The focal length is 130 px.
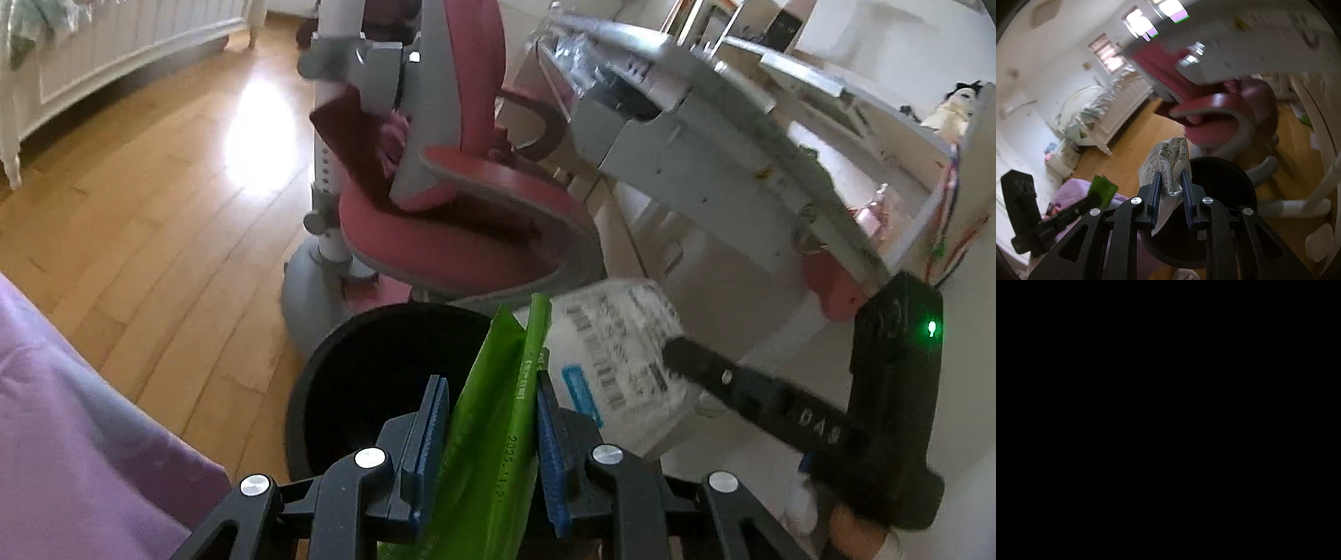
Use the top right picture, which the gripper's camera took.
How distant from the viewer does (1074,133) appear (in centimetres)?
217.0

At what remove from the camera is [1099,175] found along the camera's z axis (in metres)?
1.592

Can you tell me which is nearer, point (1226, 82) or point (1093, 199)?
point (1093, 199)

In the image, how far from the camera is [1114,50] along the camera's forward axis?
3291 mm

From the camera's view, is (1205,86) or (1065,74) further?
(1065,74)

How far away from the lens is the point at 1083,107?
3.078 meters

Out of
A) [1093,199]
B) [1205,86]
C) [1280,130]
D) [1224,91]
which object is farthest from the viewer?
[1280,130]

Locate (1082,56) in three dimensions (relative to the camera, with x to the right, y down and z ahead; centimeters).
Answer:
(-280.9, -283.6, 292.3)

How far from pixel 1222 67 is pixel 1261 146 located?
771 mm

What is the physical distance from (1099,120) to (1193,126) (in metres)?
1.540

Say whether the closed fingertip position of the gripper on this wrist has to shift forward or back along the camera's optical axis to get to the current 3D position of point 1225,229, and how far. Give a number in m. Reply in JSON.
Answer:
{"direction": "back", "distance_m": 0.072}

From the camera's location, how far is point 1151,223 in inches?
2.88

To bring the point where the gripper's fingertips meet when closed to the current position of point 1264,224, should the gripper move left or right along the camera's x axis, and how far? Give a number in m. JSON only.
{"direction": "right", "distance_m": 0.058}

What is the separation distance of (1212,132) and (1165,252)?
0.412 metres

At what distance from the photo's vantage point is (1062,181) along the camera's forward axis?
7.209 ft

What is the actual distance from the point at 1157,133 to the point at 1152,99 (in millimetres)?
891

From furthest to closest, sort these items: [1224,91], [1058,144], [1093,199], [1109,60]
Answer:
[1109,60]
[1058,144]
[1224,91]
[1093,199]

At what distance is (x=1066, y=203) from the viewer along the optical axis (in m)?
0.335

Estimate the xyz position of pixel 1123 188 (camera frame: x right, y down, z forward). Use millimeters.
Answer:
(-447, 426, 1178)

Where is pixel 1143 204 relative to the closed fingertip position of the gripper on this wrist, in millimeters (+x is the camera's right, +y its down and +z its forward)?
(-19, 6, -43)

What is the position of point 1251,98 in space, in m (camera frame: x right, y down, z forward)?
(0.359, -0.200, 0.480)

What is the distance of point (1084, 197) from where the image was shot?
15.5 centimetres

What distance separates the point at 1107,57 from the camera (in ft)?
10.929

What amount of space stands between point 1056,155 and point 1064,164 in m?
0.269

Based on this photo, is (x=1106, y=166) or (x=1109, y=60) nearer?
(x=1106, y=166)

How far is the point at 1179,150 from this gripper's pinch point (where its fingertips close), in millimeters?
36

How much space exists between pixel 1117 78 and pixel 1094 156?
1415 mm
